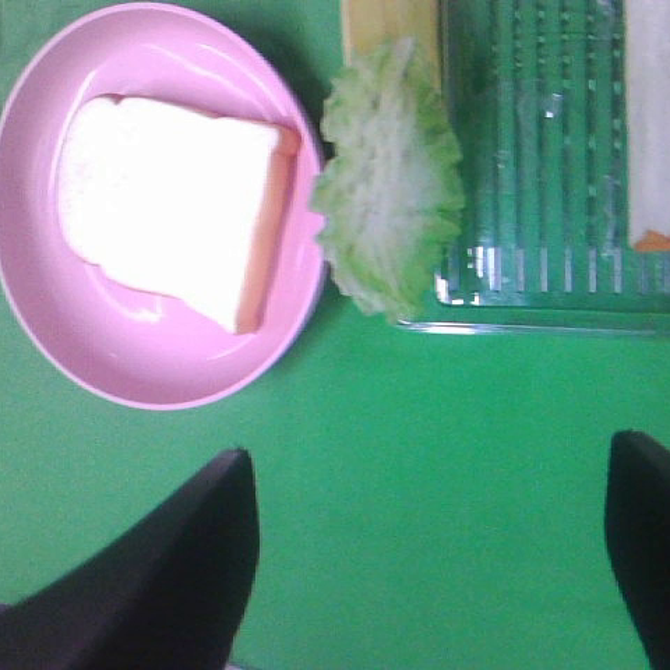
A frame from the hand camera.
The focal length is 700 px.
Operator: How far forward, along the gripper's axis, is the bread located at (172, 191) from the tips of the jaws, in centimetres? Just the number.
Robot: 25.7
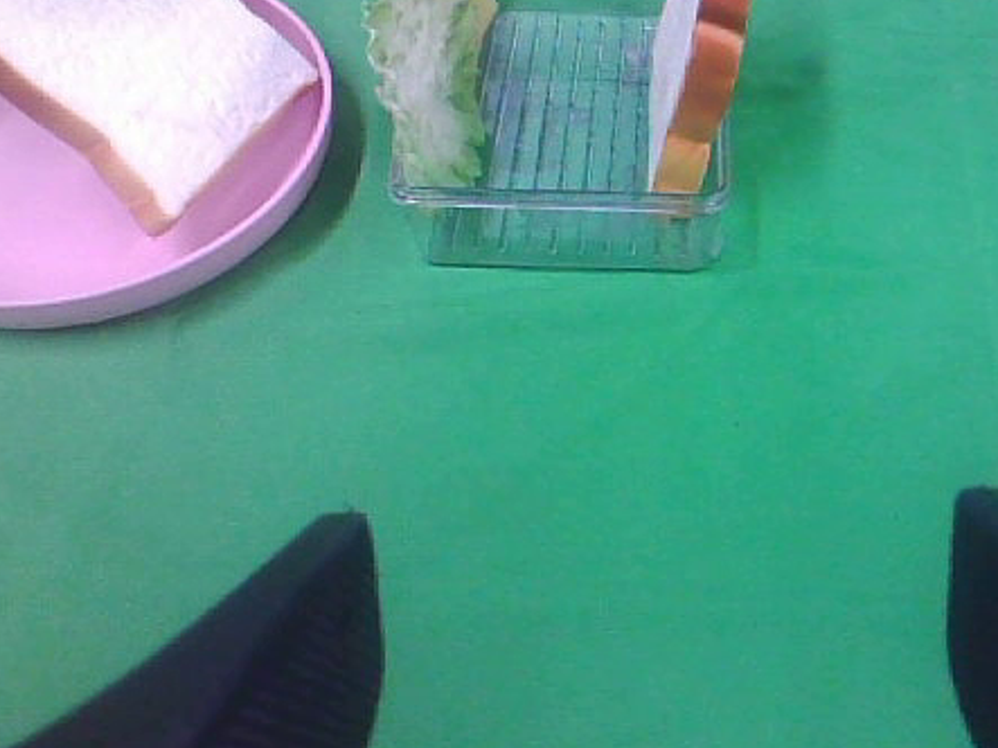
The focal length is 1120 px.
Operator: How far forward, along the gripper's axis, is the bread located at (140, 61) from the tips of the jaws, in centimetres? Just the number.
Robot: 35.3
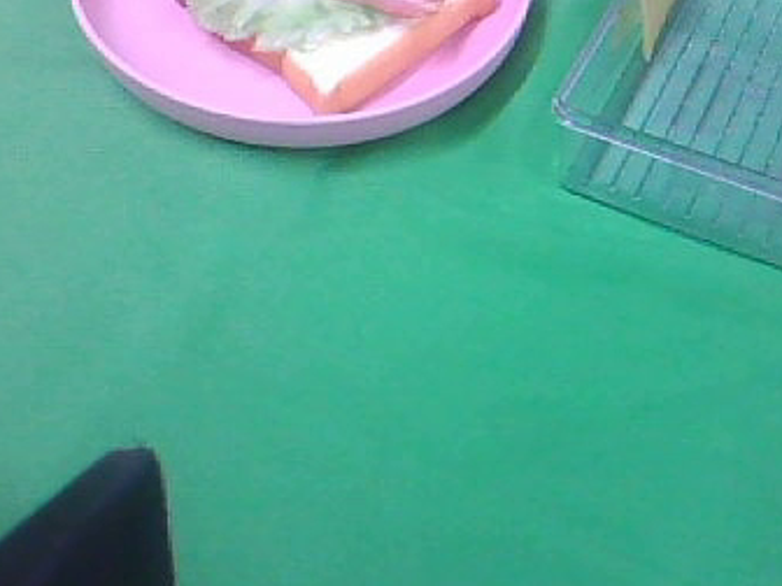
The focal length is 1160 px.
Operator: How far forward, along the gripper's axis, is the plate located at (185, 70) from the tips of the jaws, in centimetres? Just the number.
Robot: 39.4
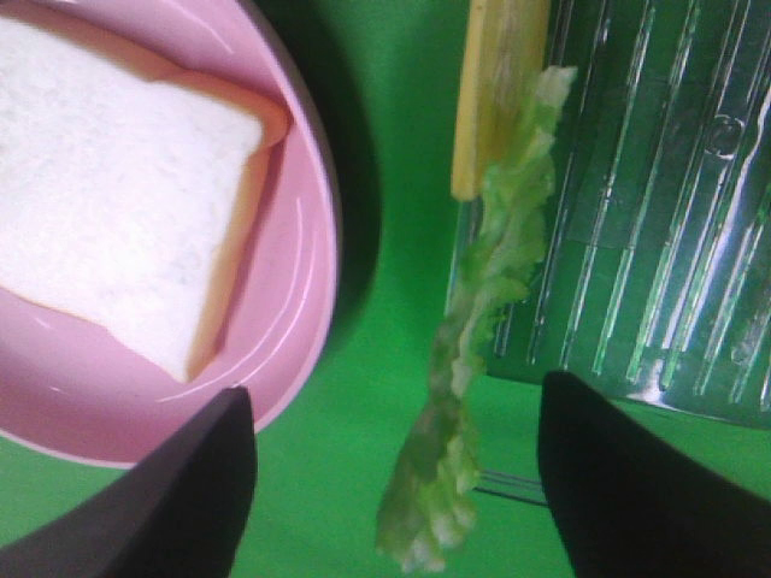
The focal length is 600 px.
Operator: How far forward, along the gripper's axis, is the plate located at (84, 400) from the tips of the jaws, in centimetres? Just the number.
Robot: 11.6
